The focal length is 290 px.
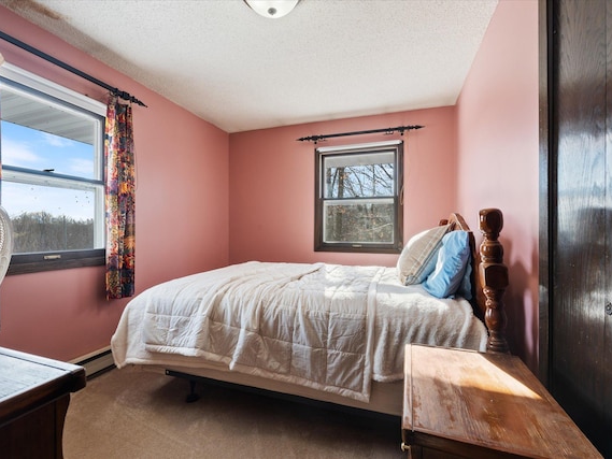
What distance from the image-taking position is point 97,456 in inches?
54.1

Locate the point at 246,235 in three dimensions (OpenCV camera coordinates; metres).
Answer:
(-0.84, 0.09, 3.97)

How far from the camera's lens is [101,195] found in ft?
7.72

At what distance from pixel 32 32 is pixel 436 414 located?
9.94 ft

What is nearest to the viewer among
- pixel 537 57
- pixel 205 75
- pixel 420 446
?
pixel 420 446

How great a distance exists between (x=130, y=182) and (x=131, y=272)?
0.78 meters

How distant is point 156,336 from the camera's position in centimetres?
172

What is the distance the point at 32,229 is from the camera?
6.17 feet

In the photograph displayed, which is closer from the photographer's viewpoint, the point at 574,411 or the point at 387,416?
the point at 574,411

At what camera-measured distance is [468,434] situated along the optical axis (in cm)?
70

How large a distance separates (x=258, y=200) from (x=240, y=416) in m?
2.68

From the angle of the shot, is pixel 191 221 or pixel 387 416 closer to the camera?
pixel 387 416

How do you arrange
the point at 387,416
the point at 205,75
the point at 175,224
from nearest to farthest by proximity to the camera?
the point at 387,416 < the point at 205,75 < the point at 175,224

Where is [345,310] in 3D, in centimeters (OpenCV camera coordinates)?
(20, 43, 153)

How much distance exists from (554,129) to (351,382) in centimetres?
137

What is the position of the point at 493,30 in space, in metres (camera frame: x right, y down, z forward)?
(1.17, -1.25, 1.88)

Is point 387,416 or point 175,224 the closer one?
point 387,416

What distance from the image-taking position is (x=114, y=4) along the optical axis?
1697 millimetres

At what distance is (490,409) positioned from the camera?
0.80 meters

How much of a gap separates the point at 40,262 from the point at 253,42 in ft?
7.11

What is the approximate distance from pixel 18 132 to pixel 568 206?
9.77 feet

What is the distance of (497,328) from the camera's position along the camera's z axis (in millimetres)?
1230

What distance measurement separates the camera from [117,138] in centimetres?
231
